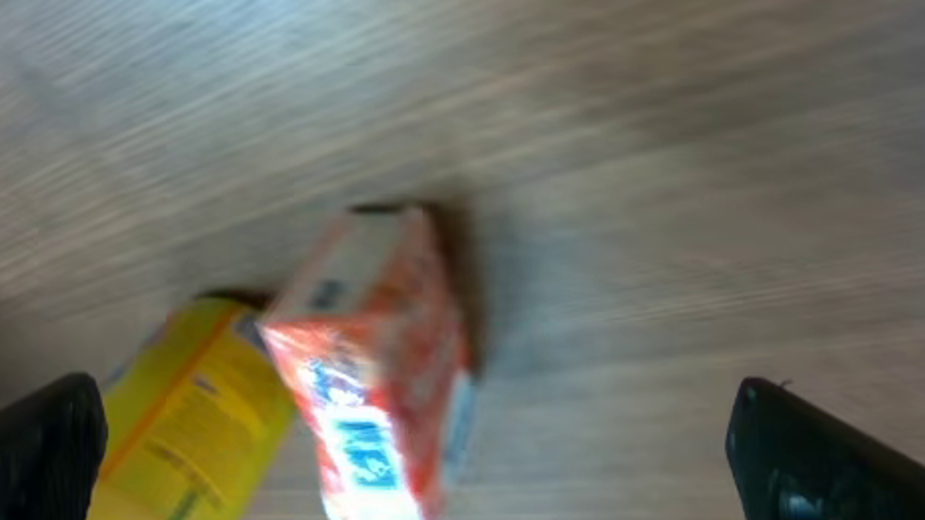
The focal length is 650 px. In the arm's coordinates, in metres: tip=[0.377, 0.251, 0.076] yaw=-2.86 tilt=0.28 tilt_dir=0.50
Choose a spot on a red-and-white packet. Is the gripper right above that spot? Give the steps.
Red-and-white packet: at (363, 323)
Going straight down, the gripper lands at: (509, 151)
Error right in the picture ≈ -0.024 m
Error up in the picture ≈ -0.024 m
Picture right, in the arm's axes = (cos(yaw), sin(yaw)) = (cos(-2.86), sin(-2.86)) = (-0.961, -0.278)
Picture up, in the arm's axes = (-sin(yaw), cos(yaw)) = (0.278, -0.961)
Move = error right × picture right + error up × picture up = -0.024 × (-0.961, -0.278) + (-0.024) × (0.278, -0.961) = (0.016, 0.030) m
Goal = tip + move = (0.377, 0.251) + (0.016, 0.030) = (0.393, 0.281) m
Length of the move = √(0.016² + 0.030²) = 0.034 m
Lined up (within 0.02 m)? 0.034 ≥ 0.02, so no
